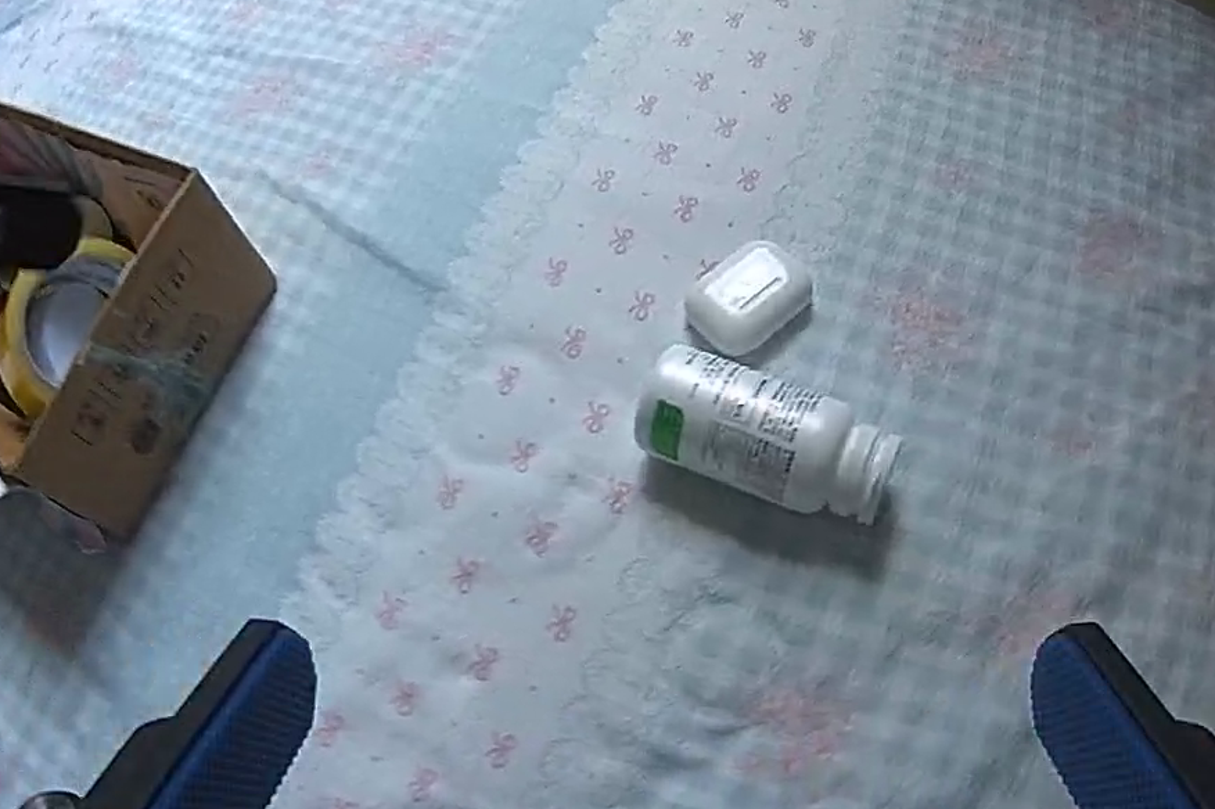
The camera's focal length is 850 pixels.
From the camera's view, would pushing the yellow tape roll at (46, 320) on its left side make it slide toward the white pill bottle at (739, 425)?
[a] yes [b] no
[a] yes
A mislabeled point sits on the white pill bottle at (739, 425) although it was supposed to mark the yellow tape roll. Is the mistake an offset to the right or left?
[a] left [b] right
[b] right
